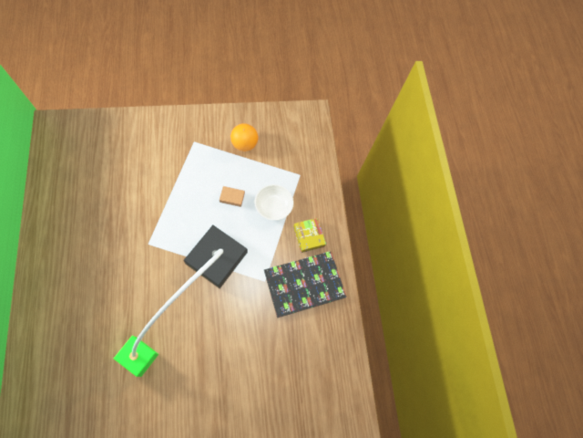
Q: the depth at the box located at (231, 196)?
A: 1.22 m.
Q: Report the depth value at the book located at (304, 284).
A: 1.16 m.
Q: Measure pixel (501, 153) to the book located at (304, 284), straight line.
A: 1.46 m.
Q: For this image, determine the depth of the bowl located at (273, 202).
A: 1.24 m.
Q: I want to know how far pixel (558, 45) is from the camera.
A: 2.39 m.
